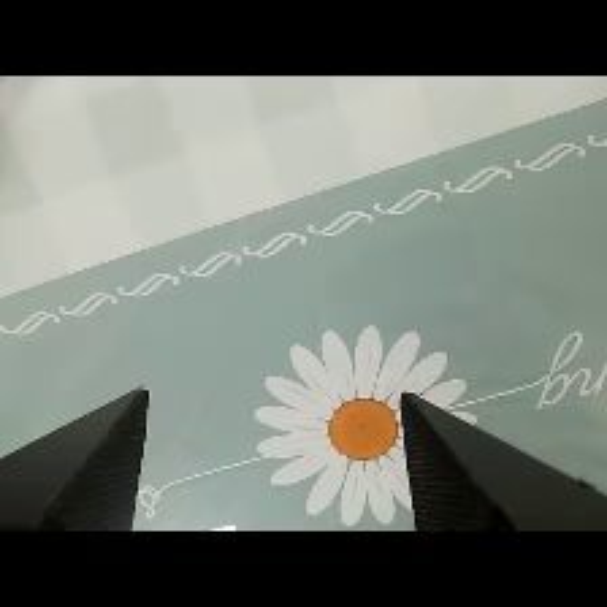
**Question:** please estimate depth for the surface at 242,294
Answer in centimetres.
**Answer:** 33.9

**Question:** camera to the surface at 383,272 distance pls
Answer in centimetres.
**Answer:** 33.1

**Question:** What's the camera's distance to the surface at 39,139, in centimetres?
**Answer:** 32.3

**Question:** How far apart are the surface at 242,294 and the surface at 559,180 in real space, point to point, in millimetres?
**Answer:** 166

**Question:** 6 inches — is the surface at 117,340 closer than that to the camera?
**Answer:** Nope.

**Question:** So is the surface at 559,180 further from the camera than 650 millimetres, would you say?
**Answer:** Nope.

